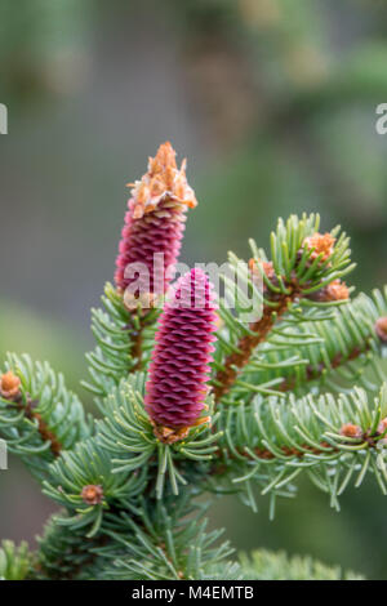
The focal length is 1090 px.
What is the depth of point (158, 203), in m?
0.284
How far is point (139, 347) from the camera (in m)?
0.308
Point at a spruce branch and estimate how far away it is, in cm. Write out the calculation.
Position in the image: (283, 289)
Endpoints: (213, 388), (336, 228)
Apparent size = √((336 − 213)² + (388 − 228)²) = 202 px
Real size ≈ 5.3 cm
Depth = focal length × real size ÷ apparent size = 1090 × 5.3 ÷ 202 = 28.6 cm
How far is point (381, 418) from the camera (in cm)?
27.3
